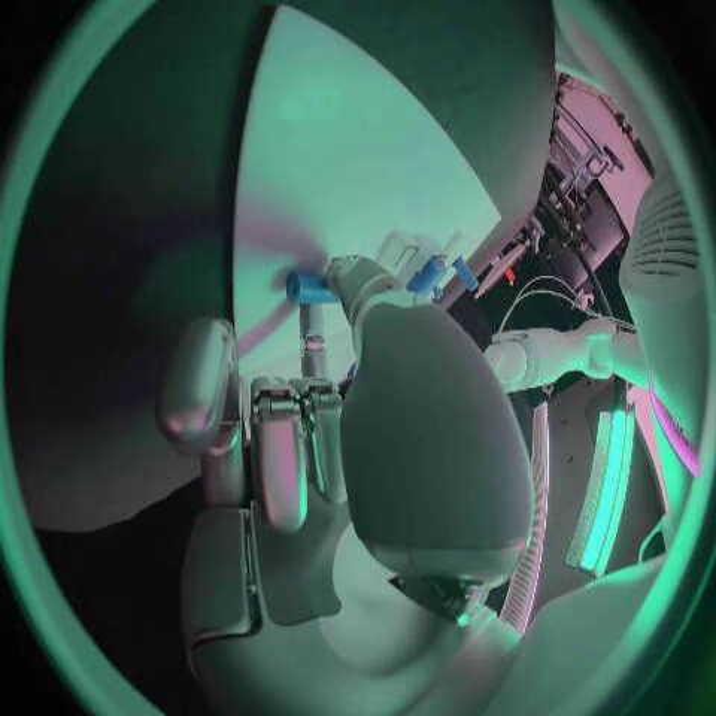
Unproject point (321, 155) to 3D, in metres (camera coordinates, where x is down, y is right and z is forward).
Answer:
(-0.067, -0.013, 0.067)

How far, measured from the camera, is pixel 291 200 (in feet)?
0.247

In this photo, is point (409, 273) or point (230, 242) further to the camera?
point (409, 273)

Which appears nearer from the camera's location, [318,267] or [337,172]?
[337,172]

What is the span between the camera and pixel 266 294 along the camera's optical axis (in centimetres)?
10.8

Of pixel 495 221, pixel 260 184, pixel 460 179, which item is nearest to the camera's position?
pixel 260 184

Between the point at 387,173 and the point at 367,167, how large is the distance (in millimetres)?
15

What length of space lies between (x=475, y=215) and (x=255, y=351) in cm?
26.9

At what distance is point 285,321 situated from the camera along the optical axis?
0.461 feet

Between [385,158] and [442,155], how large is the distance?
5.2 centimetres

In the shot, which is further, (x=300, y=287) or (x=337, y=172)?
(x=300, y=287)

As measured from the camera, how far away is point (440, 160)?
102 mm

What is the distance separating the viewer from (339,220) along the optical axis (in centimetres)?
10.1

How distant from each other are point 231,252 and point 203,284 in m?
0.019

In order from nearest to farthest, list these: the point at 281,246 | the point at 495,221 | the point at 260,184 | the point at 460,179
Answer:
the point at 260,184
the point at 281,246
the point at 460,179
the point at 495,221

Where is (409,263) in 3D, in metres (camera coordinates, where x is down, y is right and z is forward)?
(-0.064, 0.048, 0.158)

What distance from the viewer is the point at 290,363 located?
197 mm

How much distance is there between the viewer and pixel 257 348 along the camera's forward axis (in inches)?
5.56

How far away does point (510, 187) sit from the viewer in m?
0.192

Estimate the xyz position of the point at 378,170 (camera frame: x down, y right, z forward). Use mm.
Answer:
(-79, 14, 88)

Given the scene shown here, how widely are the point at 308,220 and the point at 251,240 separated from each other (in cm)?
2.9

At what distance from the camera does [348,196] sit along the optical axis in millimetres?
91

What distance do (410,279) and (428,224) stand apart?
4.5cm
